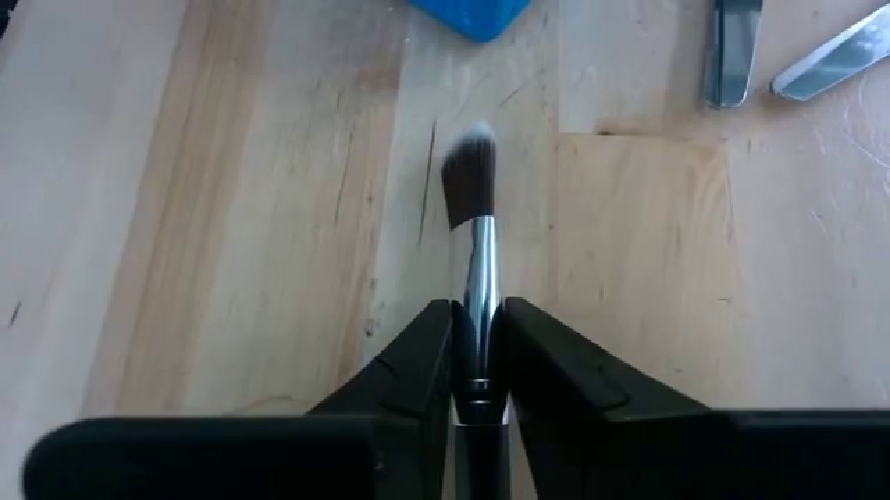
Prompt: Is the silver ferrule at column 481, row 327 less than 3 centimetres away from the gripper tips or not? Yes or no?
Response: yes

